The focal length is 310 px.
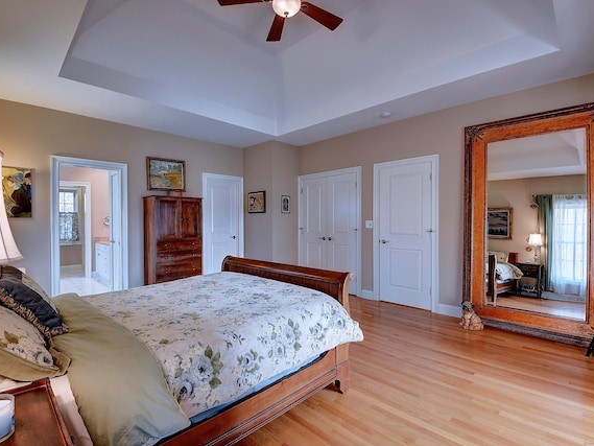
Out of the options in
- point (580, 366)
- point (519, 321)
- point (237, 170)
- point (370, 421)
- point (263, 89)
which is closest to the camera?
point (370, 421)

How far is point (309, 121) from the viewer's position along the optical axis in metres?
4.46

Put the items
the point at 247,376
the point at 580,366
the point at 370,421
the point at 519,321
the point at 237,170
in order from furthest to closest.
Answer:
the point at 237,170 → the point at 519,321 → the point at 580,366 → the point at 370,421 → the point at 247,376

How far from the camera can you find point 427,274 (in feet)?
13.4

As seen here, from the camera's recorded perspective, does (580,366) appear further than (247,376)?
Yes

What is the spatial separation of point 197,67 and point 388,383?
3.75m

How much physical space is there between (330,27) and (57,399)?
3.00 metres

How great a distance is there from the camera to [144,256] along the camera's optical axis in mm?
4492

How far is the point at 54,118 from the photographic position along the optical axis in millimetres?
3742

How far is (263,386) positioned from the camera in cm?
163

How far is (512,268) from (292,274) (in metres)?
2.57

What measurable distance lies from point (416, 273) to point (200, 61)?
378 cm

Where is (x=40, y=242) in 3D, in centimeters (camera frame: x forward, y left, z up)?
(362, 309, -24)

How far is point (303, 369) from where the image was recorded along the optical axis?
184 centimetres

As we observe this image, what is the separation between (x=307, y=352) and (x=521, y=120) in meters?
3.32

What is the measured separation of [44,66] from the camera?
9.05ft

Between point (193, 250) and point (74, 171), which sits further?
point (74, 171)

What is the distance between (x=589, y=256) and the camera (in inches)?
116

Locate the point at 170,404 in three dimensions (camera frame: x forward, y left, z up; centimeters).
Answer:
(114, 47, -68)

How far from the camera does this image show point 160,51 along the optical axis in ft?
10.7

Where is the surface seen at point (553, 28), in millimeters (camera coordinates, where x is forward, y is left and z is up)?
(2537, -2075, 1571)

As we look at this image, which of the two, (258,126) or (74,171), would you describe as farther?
(74,171)

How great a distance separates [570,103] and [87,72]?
481 cm
